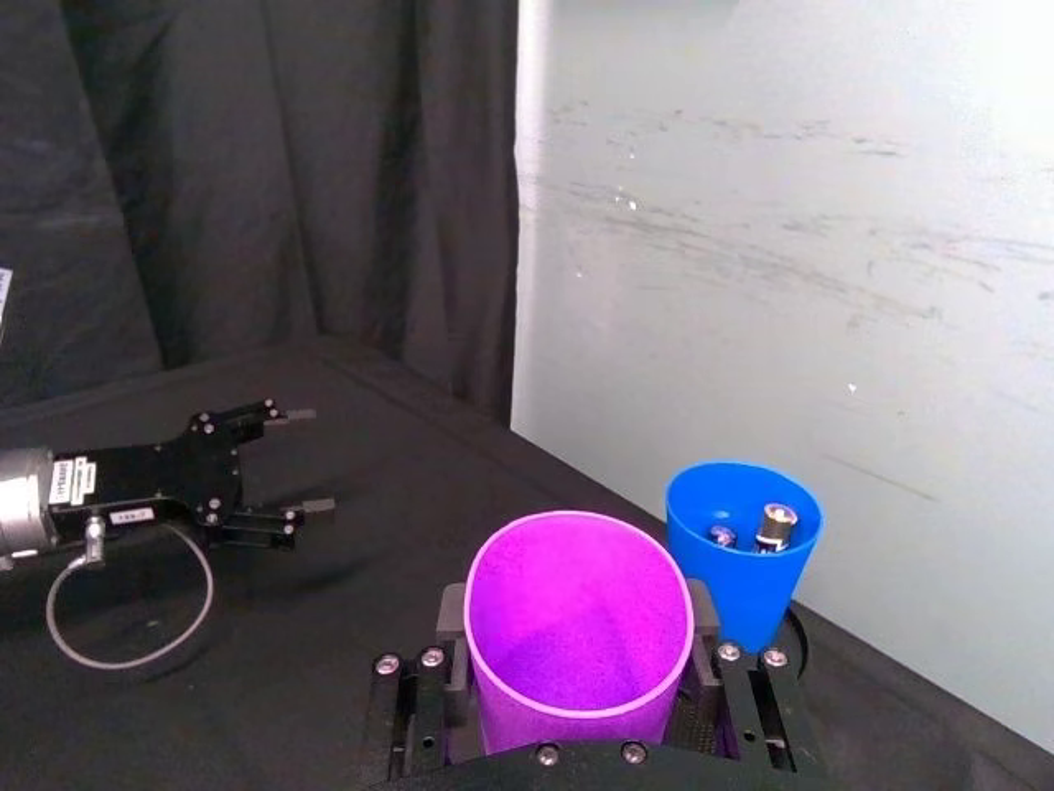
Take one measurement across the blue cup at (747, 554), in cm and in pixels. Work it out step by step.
Physical size: about 5.6 cm
Endpoints: (665, 517), (798, 578)
Apparent size = sqrt((798 - 665)^2 + (578 - 517)^2) = 146 px
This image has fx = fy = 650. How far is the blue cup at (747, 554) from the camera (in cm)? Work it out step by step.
Distance = focal length * physical size / apparent size = 650 * 5.6 / 146 = 24.9 cm
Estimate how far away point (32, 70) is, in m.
0.604
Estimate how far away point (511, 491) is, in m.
0.582
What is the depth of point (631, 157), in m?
0.811
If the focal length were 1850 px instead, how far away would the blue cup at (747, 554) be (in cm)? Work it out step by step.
Distance = focal length * physical size / apparent size = 1850 * 5.6 / 146 = 71.0 cm
